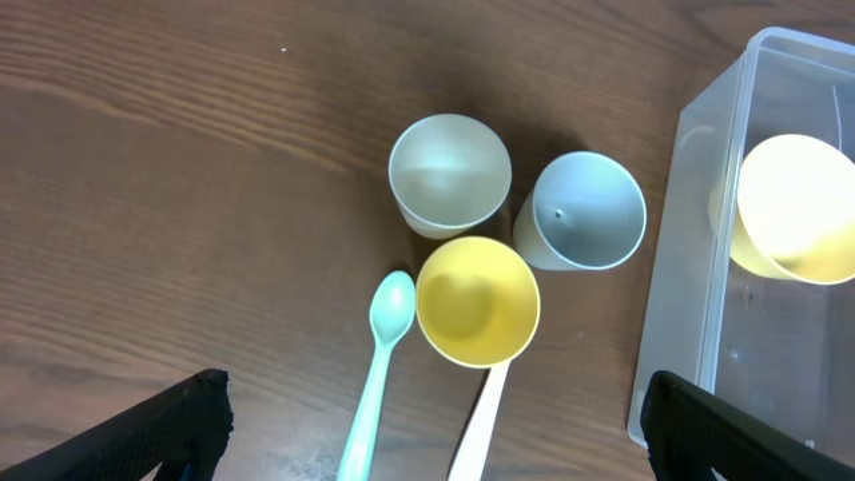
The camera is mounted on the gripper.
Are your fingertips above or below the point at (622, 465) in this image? In the image, the fingertips are above the point at (622, 465).
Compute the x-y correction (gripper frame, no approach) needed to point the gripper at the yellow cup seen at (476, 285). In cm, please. In the end effector's frame, pointing the fingers straight at the yellow cup seen at (476, 285) calls for a shift of 3.6 cm to the right and 10.6 cm down.
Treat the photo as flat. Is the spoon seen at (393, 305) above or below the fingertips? In the photo, the spoon seen at (393, 305) is above the fingertips.
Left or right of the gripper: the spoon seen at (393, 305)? Left for the spoon seen at (393, 305).
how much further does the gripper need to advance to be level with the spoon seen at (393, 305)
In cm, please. Roughly 20.2 cm ahead of the tips.
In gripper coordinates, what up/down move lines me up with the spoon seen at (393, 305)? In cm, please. The TCP, moving up or down in the tool frame to center on the spoon seen at (393, 305), needs to go 11.5 cm down.
